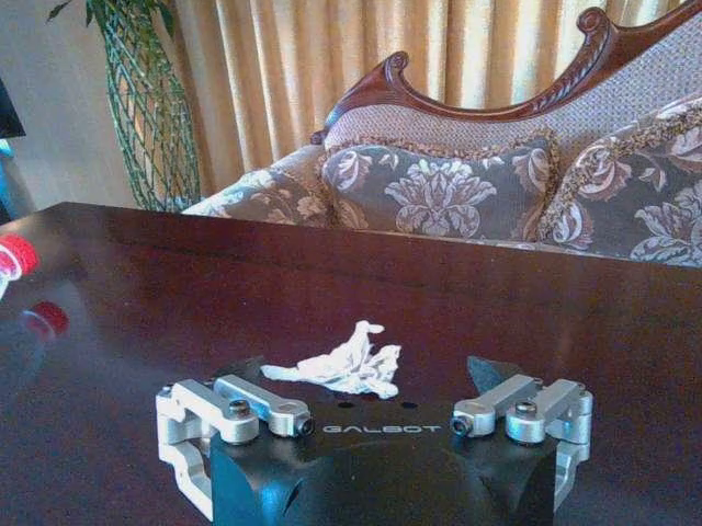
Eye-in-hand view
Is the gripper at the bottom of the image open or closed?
Open
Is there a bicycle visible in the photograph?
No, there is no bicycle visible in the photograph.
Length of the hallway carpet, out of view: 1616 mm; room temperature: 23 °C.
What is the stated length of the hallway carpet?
The stated length of the hallway carpet is 1616 mm.
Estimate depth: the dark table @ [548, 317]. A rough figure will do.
26 centimetres
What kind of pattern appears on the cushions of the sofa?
A floral pattern
